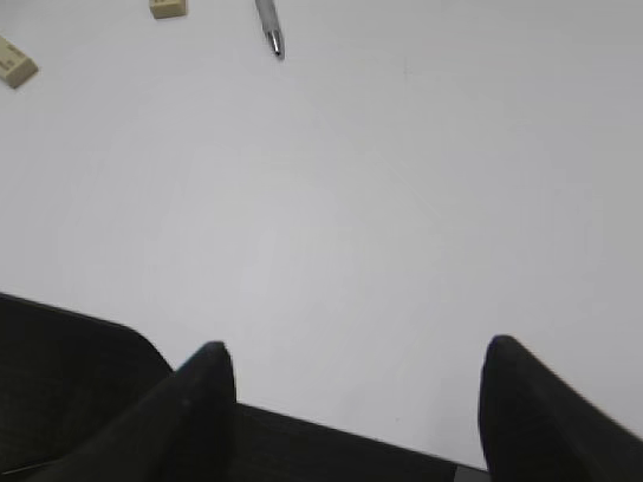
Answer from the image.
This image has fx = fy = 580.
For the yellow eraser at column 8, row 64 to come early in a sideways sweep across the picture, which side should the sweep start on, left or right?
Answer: Left.
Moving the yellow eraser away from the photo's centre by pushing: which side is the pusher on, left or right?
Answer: Right.
